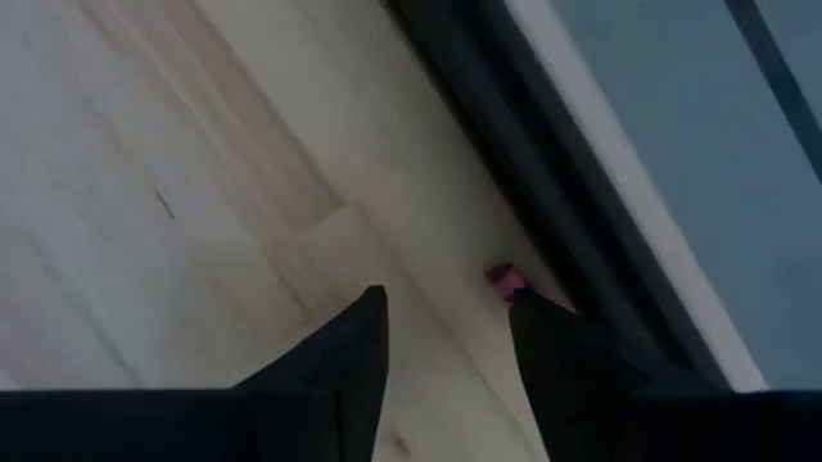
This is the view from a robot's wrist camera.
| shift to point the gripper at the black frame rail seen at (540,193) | 0.022m to the right; 0.028m up |
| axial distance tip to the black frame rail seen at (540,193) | 0.008m |
